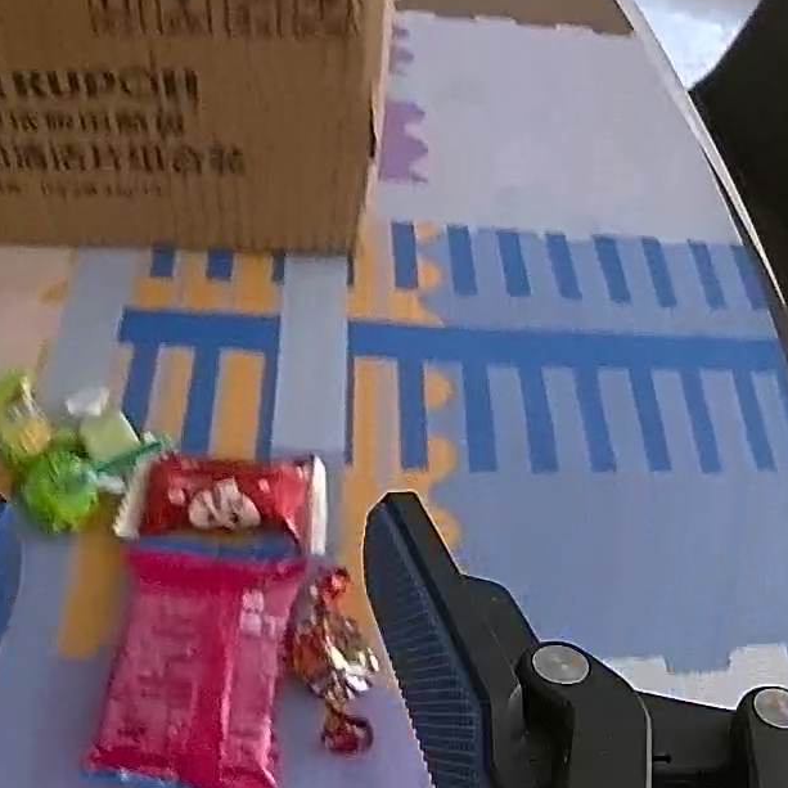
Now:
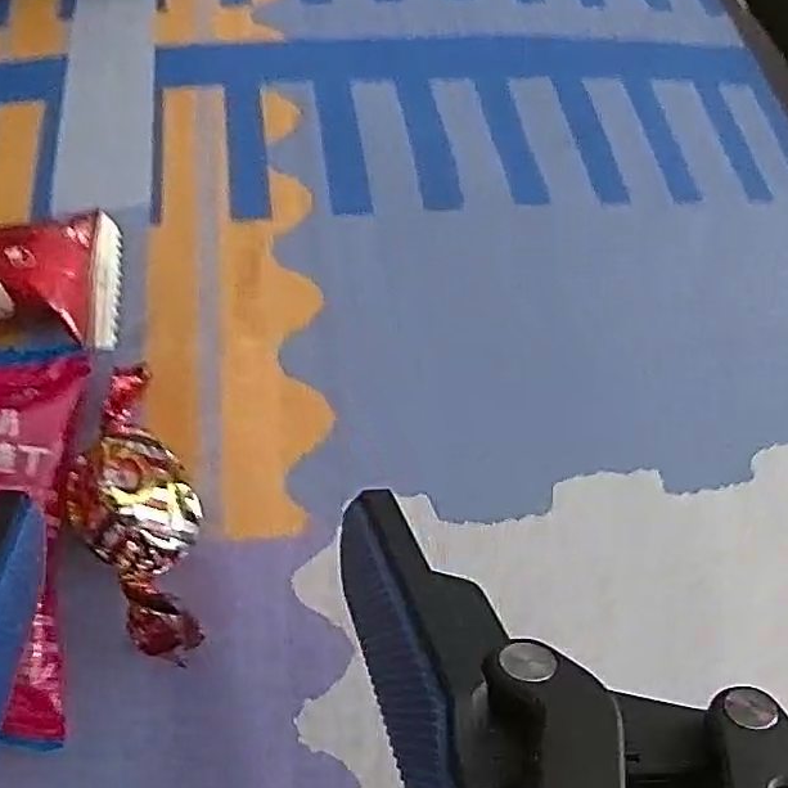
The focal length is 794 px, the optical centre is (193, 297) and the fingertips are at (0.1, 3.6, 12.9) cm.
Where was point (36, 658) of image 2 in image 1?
[263, 752]
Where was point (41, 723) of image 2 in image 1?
out of view
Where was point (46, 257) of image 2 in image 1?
[283, 488]
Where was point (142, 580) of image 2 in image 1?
[343, 708]
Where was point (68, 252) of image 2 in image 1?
[297, 486]
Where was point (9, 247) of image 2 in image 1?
[259, 479]
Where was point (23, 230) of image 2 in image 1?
[267, 467]
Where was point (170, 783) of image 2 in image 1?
out of view
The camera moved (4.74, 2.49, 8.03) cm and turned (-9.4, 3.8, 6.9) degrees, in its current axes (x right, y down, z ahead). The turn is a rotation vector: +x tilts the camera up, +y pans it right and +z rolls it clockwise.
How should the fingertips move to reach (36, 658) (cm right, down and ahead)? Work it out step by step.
Match in image 1: (263, 752)
Lens distortion: too large to triangulate
Estimated depth ≈ 13.0 cm
Right of the camera ≈ -2.8 cm
Down from the camera ≈ 6.5 cm
Offset = (right, down, depth) − fingertips = (-2.8, 6.5, 13.0) − (0.1, 3.6, 12.9) = (-2.9, 2.9, 0.1) cm
Would the fingertips close on that exact spot? no
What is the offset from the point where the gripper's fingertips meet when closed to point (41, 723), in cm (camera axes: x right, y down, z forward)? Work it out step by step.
Match in image 1: out of view, so can't triangulate
Estimated depth ≈ 12.6 cm
Right of the camera ≈ -2.7 cm
Down from the camera ≈ 7.6 cm
Offset = (right, down, depth) − fingertips = (-2.7, 7.6, 12.6) − (0.1, 3.6, 12.9) = (-2.8, 4.0, -0.3) cm
Would the fingertips close on that exact spot? no
